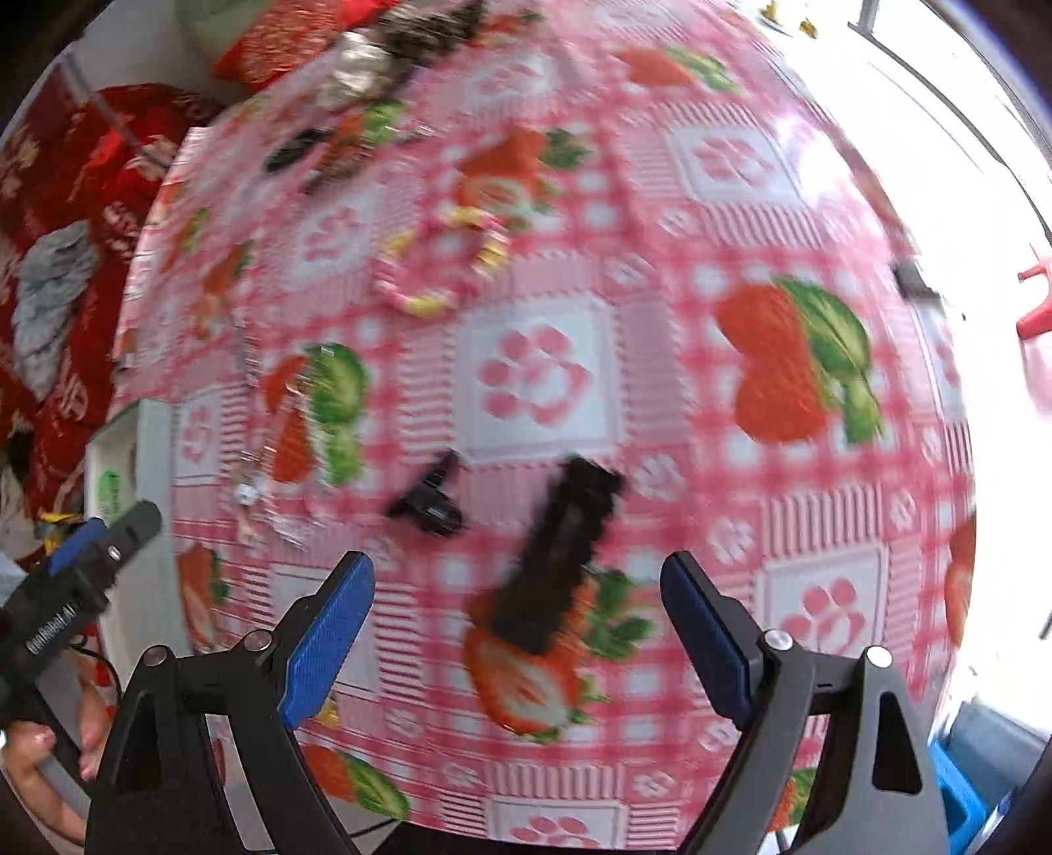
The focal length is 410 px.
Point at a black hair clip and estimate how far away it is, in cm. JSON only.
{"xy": [436, 515], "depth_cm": 16.6}
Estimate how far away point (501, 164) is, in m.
0.195
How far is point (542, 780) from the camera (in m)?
0.150
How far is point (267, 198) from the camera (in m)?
0.254
